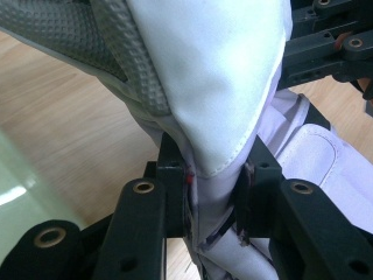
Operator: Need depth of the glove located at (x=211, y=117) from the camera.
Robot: Around 7.0 cm
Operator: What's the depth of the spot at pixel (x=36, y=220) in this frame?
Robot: Around 21.8 cm
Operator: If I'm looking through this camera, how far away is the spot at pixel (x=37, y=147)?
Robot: Around 24.4 cm
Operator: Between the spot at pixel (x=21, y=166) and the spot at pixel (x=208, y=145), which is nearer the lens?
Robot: The spot at pixel (x=208, y=145)
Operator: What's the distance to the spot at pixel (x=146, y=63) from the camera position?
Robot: Around 6.5 cm
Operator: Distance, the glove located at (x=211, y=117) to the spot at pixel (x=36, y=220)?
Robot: Around 21.5 cm
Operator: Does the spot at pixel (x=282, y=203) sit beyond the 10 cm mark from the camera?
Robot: No
